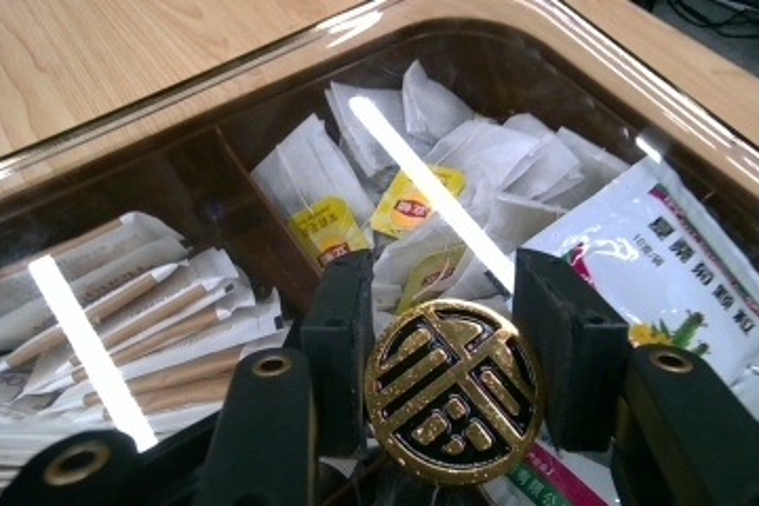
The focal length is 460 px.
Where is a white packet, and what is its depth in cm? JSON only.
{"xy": [650, 249], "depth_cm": 14.1}
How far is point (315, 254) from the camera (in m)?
0.17
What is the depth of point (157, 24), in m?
0.29
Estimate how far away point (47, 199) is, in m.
0.14
